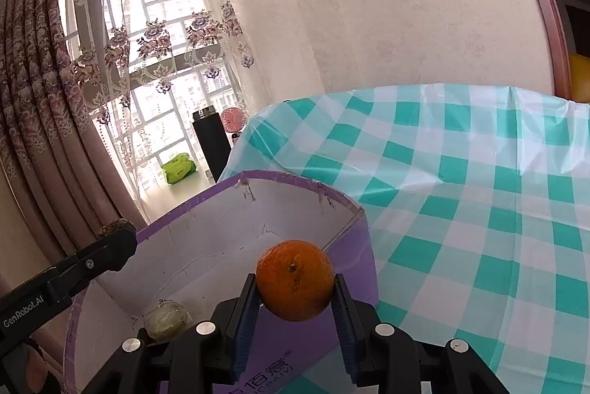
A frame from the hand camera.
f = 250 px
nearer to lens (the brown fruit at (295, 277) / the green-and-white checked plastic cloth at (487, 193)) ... The brown fruit.
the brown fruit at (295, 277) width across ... 0.03 meters.
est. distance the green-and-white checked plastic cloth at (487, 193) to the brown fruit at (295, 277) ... 0.41 meters.
